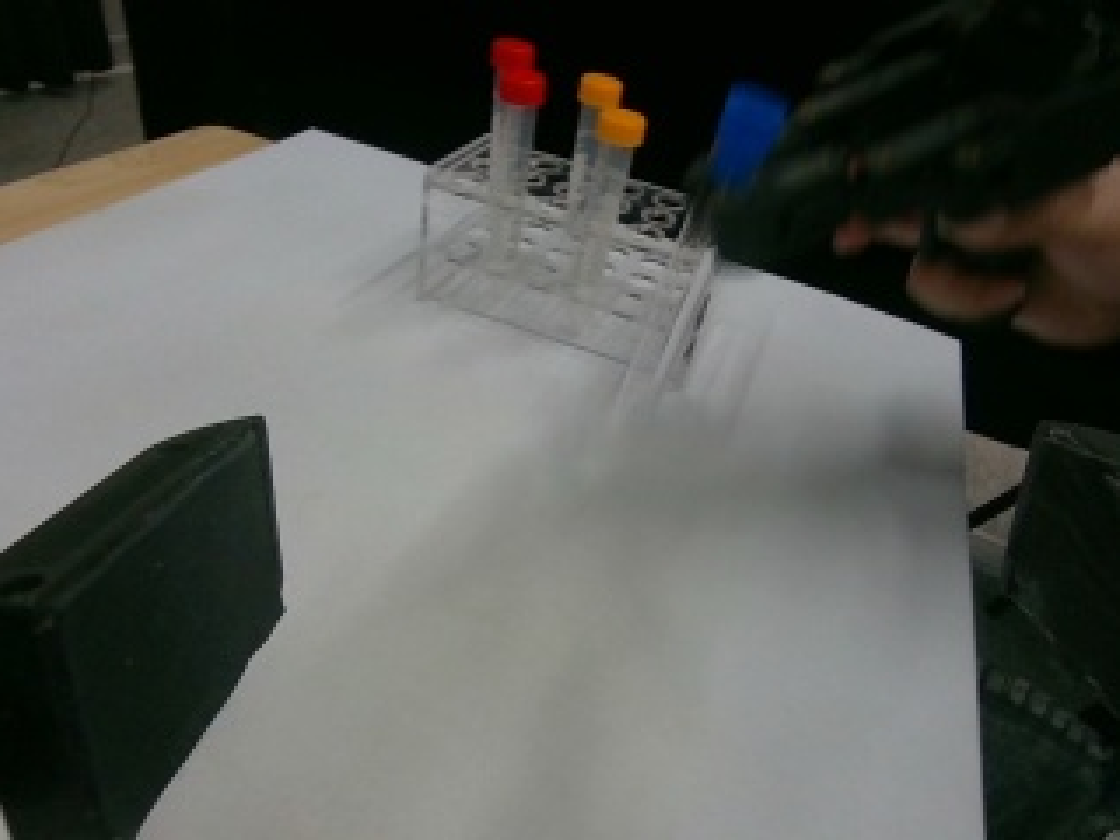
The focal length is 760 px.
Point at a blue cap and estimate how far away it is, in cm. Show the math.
Position in the image: (754, 117)
Endpoints: (720, 129), (773, 146)
Size in the image = √((773 − 720)² + (146 − 129)²) = 56 px
Actual size ≈ 1.5 cm
Distance from the camera = focal length × actual size ÷ size in the image = 760 × 1.5 ÷ 56 = 20.4 cm
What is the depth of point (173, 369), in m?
0.339
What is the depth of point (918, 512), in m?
0.349
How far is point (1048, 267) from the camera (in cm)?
26.4
